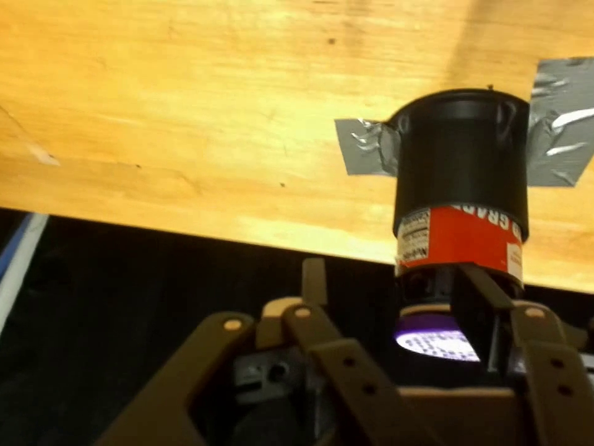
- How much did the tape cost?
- Can't tell from the photo.
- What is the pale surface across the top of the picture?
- It's a wooden board or tabletop with a light, yellowish grain.
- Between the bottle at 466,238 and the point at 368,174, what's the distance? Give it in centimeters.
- 13.5 centimeters
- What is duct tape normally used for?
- It's normally used to stick, hold or patch things together.
